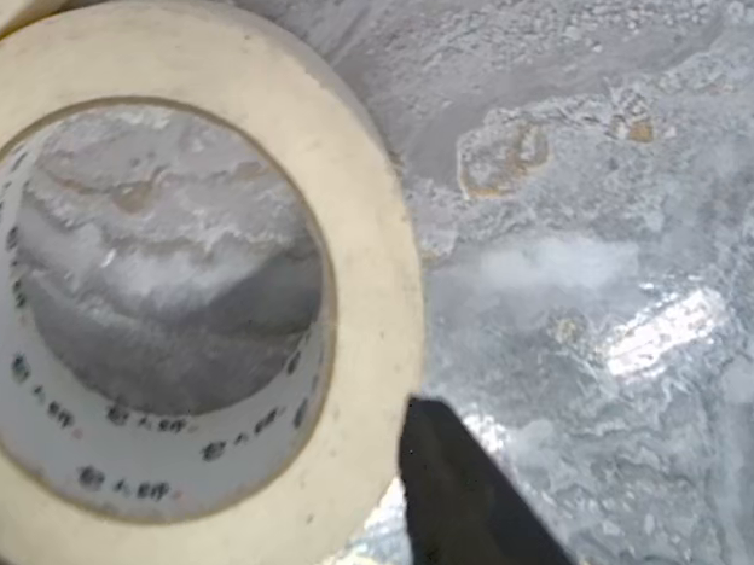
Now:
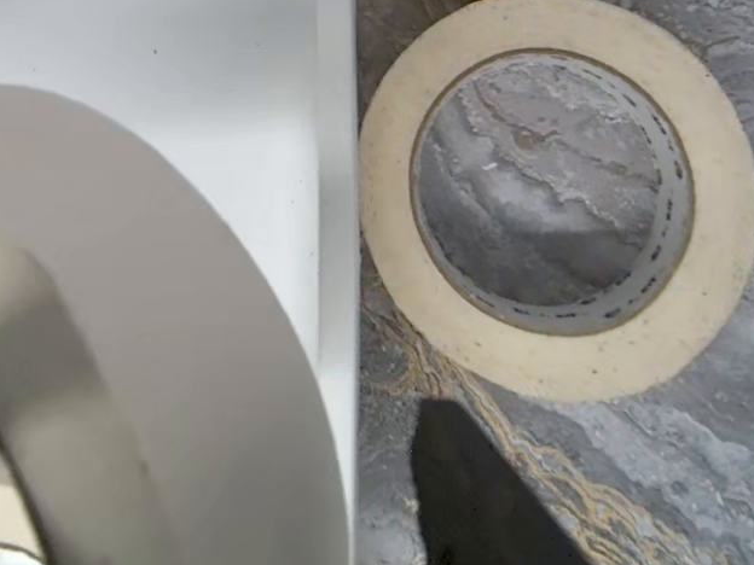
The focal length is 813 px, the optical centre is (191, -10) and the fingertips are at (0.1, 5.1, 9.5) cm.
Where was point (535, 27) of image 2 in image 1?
[14, 97]
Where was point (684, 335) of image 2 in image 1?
[386, 404]
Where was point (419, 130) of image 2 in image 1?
out of view
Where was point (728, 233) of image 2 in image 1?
[371, 235]
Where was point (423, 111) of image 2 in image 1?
out of view
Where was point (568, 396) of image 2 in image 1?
out of view
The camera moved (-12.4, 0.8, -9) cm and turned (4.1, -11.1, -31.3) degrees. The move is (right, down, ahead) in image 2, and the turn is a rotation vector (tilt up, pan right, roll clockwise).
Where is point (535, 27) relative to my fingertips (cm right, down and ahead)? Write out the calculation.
Same point in image 1: (14, 97)
Lens distortion: small
With the camera's turn undone = (14, 97) rotated by (-4.1, 11.1, 31.3) degrees = (122, 86)
Parallax in x = 122 - 535 = -413 px
Pixels from centre = 122 - 191 = -69 px
Depth = (focal length * move right - pixels from centre * move ahead) / parallax = (813 * (-12.4) - (-69) * (-9)) / (-413) = (-10081.2 - 621) / (-413) = -10702.2 / (-413) = 25.9 cm
Right of the camera = (x - centre x) * depth / focal length = (535 - 191) * 25.9 / 813 = 11.0 cm
Down from the camera = (y - centre y) * depth / focal length = (27 - (-10)) * 25.9 / 813 = 1.2 cm
Offset = (right, down, depth) - fingertips = (11.0, 1.2, 25.9) - (0.1, 5.1, 9.5) = (10.9, -3.9, 16.4) cm
Between the fingers? no
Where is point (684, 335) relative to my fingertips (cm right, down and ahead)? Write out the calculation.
Same point in image 1: (386, 404)
Lens distortion: small
With the camera's turn undone = (386, 404) rotated by (-4.1, 11.1, 31.3) degrees = (278, 585)
Parallax in x = 278 - 684 = -406 px
Pixels from centre = 278 - 191 = 87 px
Depth = (focal length * move right - pixels from centre * move ahead) / parallax = (813 * (-12.4) - 87 * (-9)) / (-406) = (-10081.2 - (-783)) / (-406) = -9298.2 / (-406) = 22.9 cm
Right of the camera ≈ 13.9 cm
Down from the camera ≈ 9.1 cm
Offset = (right, down, depth) - fingertips = (13.9, 9.1, 22.9) - (0.1, 5.1, 9.5) = (13.8, 4.0, 13.4) cm
Between the fingers? no
